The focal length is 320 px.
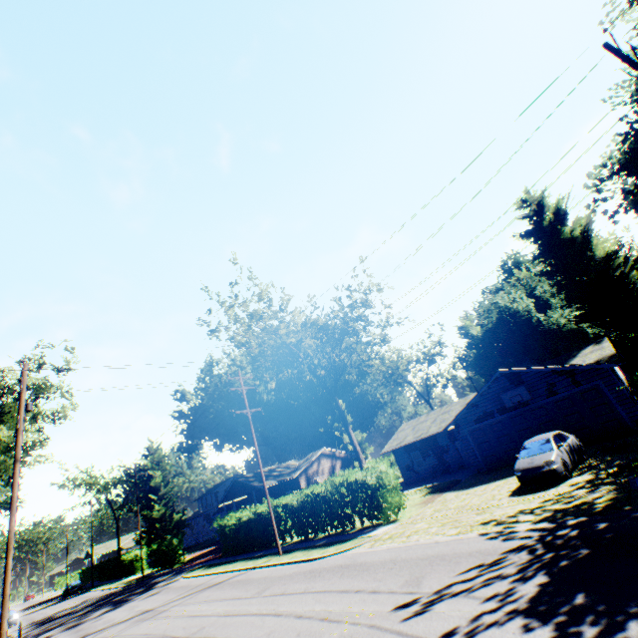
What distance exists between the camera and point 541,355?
46.7m

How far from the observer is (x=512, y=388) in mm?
21859

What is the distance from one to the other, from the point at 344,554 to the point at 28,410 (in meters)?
15.4

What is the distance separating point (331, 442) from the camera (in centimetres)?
6172

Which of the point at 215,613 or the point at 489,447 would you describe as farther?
the point at 489,447

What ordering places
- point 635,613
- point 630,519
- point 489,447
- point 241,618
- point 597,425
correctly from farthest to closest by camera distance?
point 489,447, point 597,425, point 241,618, point 630,519, point 635,613

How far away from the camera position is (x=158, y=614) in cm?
1609

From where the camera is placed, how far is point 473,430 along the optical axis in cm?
2348

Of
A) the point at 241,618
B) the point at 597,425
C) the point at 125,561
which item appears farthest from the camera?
the point at 125,561

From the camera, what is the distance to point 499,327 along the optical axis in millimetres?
51562

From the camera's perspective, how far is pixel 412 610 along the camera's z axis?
7.35 meters

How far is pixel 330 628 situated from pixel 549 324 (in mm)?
51532

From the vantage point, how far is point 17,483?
41.7 feet

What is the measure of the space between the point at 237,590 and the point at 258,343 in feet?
80.4

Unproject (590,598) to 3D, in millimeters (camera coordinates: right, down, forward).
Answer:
(4704, 4842, 5523)

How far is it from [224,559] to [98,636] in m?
11.0

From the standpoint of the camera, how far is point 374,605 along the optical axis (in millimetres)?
8297

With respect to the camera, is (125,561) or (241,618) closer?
(241,618)

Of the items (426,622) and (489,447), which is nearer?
(426,622)

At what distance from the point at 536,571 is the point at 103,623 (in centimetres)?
2466

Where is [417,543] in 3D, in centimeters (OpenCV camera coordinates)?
(368, 843, 1196)

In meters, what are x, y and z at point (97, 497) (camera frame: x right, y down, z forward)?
(-45.50, 36.71, 65.44)

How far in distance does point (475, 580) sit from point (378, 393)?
65.5 m
